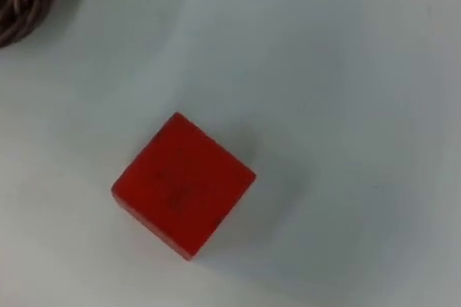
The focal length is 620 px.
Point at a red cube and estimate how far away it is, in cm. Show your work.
Location: (182, 183)
Endpoints: (148, 227), (216, 142)
Apparent span = √((216 - 148)² + (227 - 142)²) = 109 px
Physical span ≈ 5.1 cm
Depth = focal length · physical span / apparent span = 620 · 5.1 / 109 = 29.0 cm
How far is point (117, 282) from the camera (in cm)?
32.0
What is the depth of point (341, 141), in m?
0.347
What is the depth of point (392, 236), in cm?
33.9
